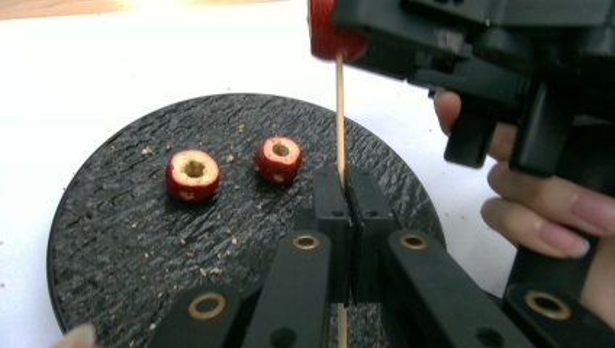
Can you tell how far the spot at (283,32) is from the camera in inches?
14.8

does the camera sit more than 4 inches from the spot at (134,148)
yes

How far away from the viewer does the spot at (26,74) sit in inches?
9.3

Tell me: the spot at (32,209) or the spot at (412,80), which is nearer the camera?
spot at (412,80)

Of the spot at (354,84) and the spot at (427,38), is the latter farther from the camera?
no

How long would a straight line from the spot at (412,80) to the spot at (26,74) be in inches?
11.0

